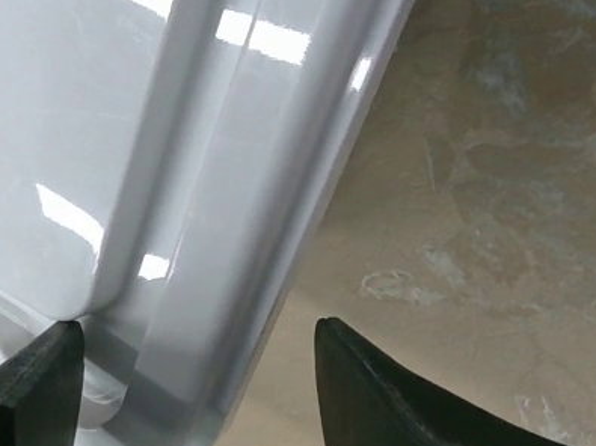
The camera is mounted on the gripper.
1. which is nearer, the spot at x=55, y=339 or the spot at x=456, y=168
The spot at x=55, y=339.
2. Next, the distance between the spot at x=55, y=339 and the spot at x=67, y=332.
Approximately 0.6cm.
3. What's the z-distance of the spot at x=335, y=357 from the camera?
Approximately 12.5cm.
